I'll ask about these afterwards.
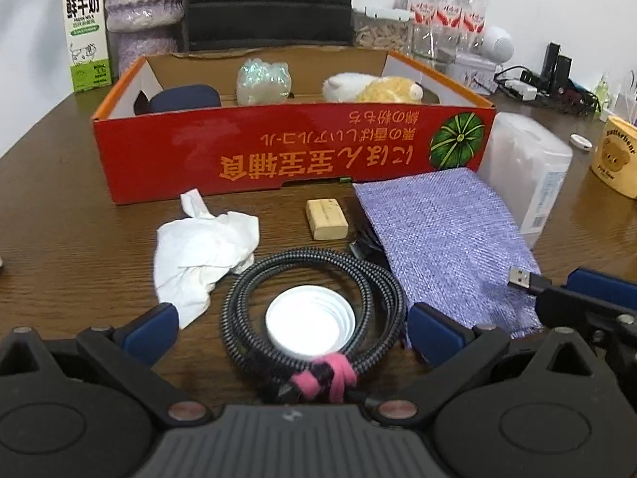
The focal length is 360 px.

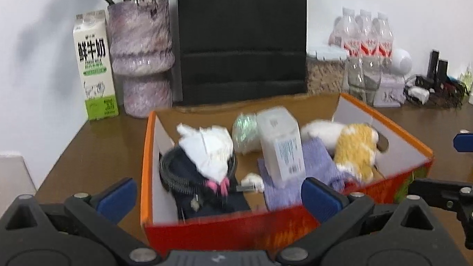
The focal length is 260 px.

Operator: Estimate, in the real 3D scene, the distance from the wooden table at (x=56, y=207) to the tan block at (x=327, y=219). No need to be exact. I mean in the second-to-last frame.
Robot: The straight-line distance between the wooden table at (x=56, y=207) and the tan block at (x=327, y=219) is 9 inches.
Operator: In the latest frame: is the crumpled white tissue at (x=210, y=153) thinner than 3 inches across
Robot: yep
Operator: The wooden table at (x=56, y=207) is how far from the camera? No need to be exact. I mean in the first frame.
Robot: The depth of the wooden table at (x=56, y=207) is 10 inches.
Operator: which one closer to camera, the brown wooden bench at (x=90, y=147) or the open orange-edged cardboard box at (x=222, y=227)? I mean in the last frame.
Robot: For the brown wooden bench at (x=90, y=147) versus the open orange-edged cardboard box at (x=222, y=227), closer to the camera is the open orange-edged cardboard box.
